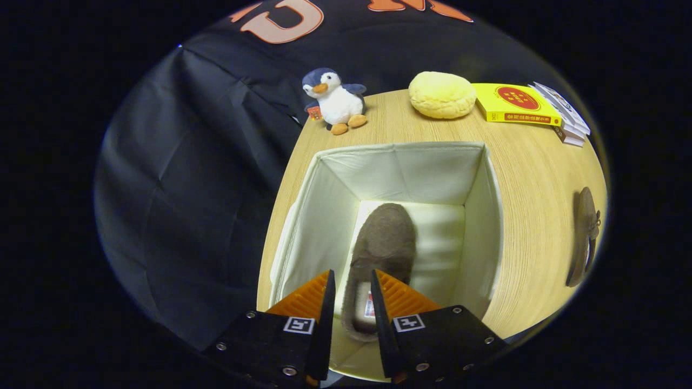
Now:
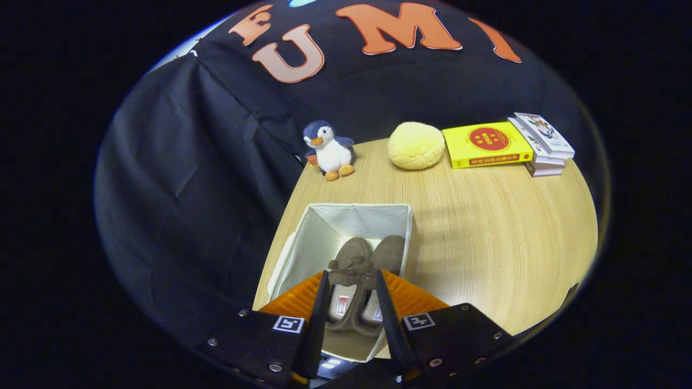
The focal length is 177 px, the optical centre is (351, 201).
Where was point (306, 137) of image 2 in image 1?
[306, 85]
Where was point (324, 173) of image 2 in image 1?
[330, 126]
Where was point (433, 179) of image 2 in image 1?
[468, 130]
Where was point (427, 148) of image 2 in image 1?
[461, 95]
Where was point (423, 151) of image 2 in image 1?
[456, 97]
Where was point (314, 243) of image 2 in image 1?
[326, 213]
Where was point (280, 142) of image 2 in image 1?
[274, 104]
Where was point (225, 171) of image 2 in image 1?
[214, 142]
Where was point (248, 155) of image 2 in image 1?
[238, 122]
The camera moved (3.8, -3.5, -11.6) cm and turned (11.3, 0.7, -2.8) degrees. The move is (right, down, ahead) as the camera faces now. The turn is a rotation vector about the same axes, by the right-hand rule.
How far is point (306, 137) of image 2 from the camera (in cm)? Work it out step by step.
Match in image 1: (306, 85)
Lens distortion: too large to triangulate
Depth ≈ 51.5 cm
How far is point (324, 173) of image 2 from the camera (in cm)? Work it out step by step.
Match in image 1: (330, 126)
Lens distortion: too large to triangulate
Depth ≈ 64.0 cm
